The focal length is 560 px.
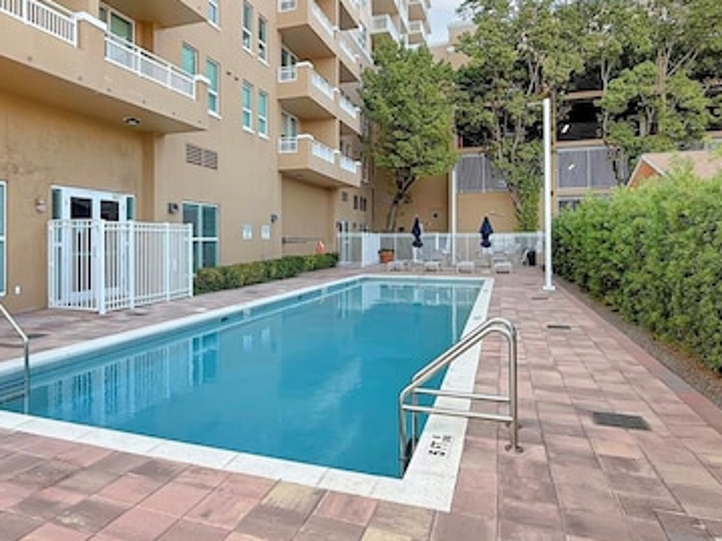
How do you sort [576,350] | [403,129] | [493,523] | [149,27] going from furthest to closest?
[403,129], [149,27], [576,350], [493,523]

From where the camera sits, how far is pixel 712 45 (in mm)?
28962

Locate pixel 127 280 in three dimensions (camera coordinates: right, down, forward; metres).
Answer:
(-4.59, 0.20, 10.52)

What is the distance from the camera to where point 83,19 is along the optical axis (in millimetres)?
9033

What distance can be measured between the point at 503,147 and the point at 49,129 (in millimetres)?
25324

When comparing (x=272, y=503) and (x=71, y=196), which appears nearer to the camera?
(x=272, y=503)

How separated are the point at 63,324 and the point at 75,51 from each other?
461cm

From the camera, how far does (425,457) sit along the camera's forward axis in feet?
12.8

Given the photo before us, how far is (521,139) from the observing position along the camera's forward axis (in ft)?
102

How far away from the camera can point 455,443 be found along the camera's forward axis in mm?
4203

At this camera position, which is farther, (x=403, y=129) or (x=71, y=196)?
(x=403, y=129)

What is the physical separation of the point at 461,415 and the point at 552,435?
76cm

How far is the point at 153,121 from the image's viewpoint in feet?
38.9

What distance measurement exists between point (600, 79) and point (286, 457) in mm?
33110

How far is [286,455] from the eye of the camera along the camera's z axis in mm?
4600

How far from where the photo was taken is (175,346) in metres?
8.33

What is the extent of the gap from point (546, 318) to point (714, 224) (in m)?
4.40

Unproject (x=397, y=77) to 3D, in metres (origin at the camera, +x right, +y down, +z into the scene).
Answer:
(1.60, -9.36, 27.43)

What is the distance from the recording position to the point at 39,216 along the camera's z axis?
10.00m

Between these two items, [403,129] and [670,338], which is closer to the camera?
[670,338]

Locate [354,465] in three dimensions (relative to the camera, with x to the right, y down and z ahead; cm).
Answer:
(-8, 152, 452)

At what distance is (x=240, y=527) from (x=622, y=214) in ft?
31.5

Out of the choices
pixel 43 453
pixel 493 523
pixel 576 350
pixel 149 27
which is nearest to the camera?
pixel 493 523
